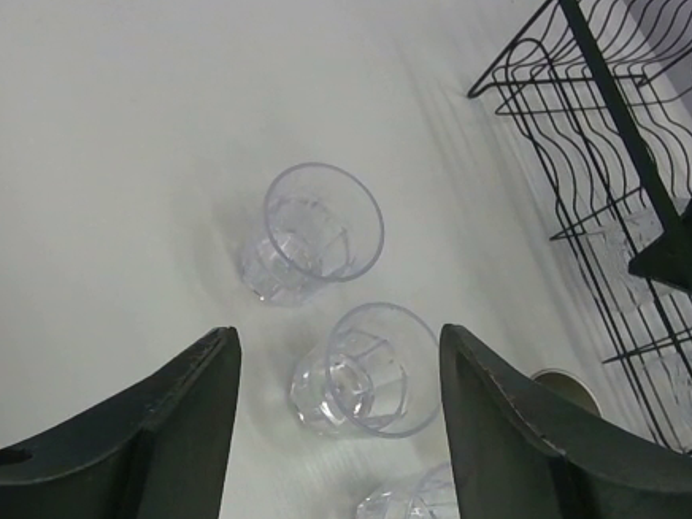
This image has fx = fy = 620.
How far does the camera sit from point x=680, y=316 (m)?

0.627

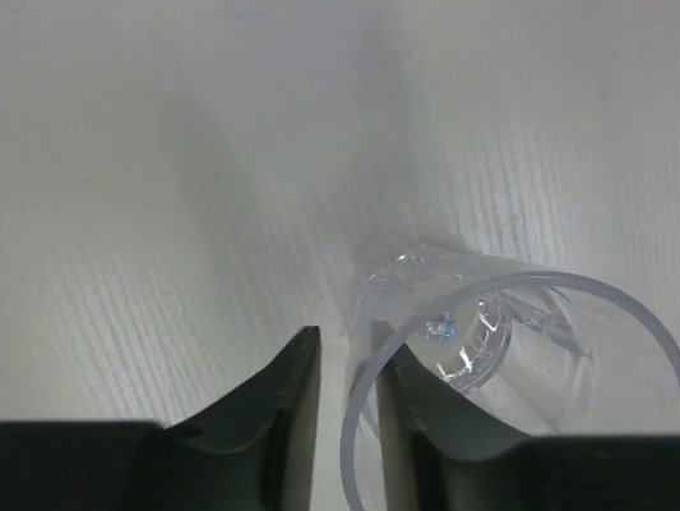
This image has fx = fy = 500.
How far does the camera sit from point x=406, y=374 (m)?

0.101

